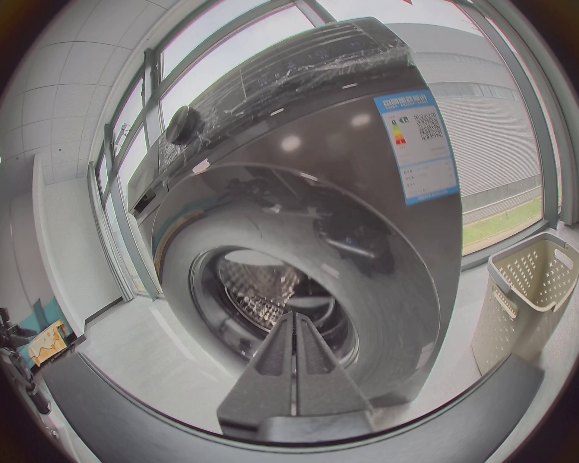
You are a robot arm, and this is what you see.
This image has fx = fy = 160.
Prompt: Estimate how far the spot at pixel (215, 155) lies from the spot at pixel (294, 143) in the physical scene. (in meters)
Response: 0.099 m

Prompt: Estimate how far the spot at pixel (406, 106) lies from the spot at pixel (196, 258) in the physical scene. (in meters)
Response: 0.306 m

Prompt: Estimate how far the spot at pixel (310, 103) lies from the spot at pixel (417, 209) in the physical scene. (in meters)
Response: 0.146 m

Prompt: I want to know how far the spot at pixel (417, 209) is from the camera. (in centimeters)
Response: 12.7 cm

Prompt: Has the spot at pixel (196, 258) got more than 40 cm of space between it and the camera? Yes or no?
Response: no

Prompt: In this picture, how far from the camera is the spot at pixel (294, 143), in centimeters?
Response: 14.3 cm

